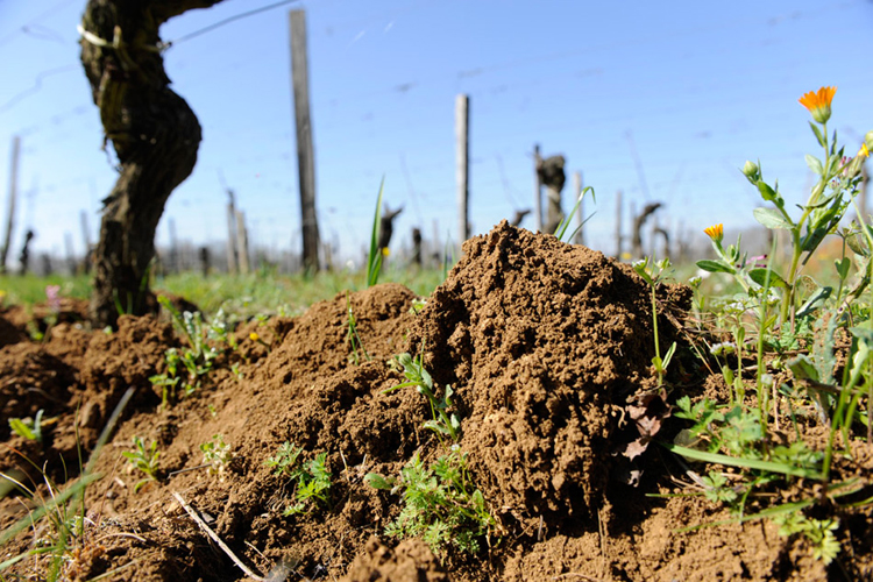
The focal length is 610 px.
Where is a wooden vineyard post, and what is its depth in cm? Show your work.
Location: (304, 141)
Edge pixels: (297, 11), (311, 269)
Span in the image = sqrt((311 - 297)^2 + (269 - 11)^2) = 258 px
True span: about 145.0 cm
Depth = focal length * true span / span in the image = 610 * 145.0 / 258 = 342.8 cm
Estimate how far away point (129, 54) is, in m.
1.567
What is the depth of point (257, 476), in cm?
85.9
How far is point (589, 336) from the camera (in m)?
0.760
